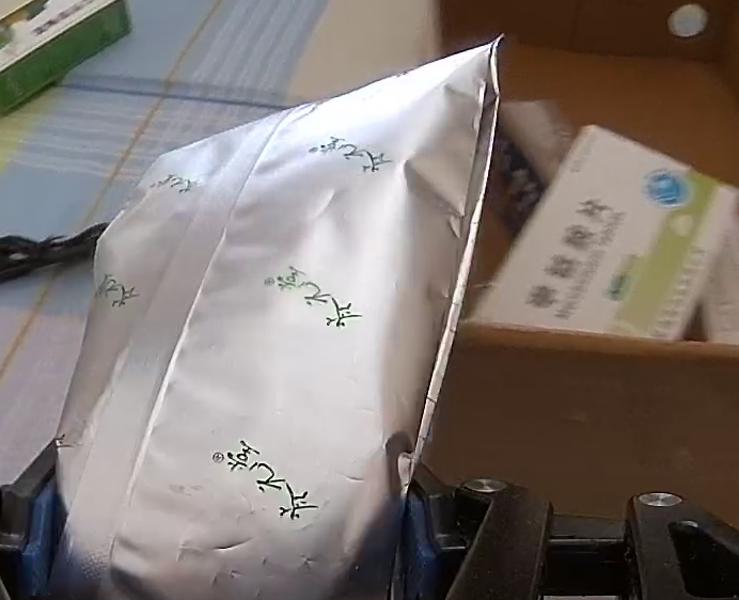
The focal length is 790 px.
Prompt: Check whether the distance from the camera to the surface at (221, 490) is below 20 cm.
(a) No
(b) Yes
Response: (b) Yes

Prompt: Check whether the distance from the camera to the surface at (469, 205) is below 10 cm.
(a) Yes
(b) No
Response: (b) No

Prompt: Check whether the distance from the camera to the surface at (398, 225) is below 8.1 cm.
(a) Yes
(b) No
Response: (b) No

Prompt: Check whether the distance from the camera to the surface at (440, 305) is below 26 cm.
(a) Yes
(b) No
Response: (a) Yes

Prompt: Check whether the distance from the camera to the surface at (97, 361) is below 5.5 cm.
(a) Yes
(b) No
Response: (b) No

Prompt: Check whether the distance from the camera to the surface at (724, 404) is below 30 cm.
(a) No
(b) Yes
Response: (b) Yes

